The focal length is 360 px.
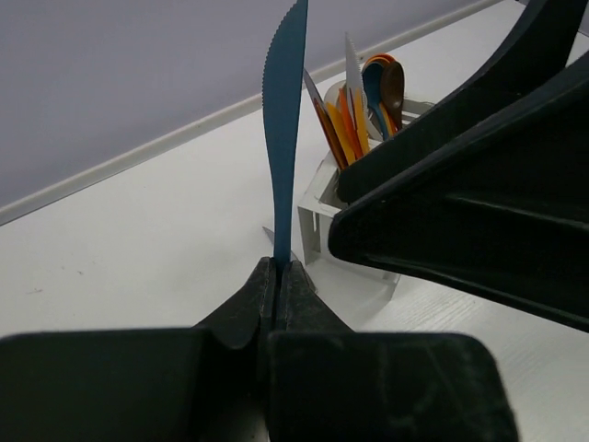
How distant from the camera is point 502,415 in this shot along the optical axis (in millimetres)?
29

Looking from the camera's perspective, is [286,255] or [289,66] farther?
[286,255]

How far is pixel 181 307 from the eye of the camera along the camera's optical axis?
42.2 cm

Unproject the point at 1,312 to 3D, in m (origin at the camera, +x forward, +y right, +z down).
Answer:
(0.432, -0.359, 0.105)

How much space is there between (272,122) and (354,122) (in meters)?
0.221

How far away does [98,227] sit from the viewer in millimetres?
490

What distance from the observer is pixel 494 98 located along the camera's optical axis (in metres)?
0.140

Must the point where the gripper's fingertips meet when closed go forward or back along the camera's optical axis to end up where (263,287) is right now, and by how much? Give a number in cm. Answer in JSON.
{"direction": "back", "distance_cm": 4.1}

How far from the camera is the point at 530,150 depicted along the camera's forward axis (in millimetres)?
83

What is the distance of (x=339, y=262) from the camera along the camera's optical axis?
0.433 metres

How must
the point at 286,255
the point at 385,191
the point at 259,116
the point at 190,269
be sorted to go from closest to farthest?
the point at 385,191 → the point at 286,255 → the point at 190,269 → the point at 259,116

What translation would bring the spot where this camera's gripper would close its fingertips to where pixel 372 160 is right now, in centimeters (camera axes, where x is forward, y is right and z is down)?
(0.5, 3.8, -4.4)

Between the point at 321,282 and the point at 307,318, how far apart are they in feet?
1.135

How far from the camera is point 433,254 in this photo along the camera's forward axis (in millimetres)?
102

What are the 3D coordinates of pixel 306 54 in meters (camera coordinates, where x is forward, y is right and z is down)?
(0.635, 0.017, -0.304)

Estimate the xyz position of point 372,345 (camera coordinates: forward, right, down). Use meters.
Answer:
(0.033, 0.007, 0.011)

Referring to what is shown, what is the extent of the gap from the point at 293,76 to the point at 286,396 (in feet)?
0.382

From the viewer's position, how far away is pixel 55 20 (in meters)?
0.410

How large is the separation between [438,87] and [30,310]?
67.1 cm

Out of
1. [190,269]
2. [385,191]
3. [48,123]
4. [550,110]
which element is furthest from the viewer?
[48,123]

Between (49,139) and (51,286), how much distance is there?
211 millimetres

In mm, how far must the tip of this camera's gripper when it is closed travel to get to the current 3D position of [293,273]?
27

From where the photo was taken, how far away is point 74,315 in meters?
0.424

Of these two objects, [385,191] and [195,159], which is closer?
[385,191]

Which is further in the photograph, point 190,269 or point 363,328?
point 190,269

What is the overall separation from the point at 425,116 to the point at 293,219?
13.38 inches

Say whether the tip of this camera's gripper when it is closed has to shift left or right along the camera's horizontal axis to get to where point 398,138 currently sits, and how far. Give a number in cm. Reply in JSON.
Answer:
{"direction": "right", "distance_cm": 4.8}
